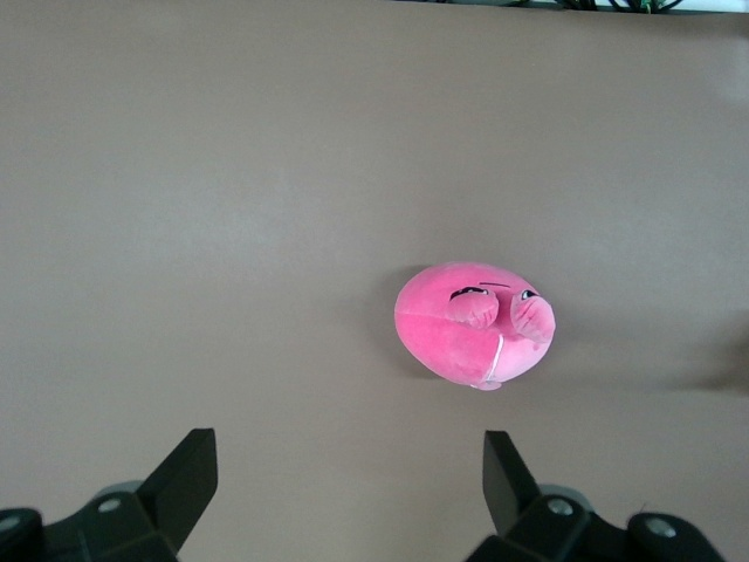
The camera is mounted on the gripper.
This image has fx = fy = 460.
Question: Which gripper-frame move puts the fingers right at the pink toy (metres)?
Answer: 0.101 m to the right / 0.003 m up / 0.279 m forward

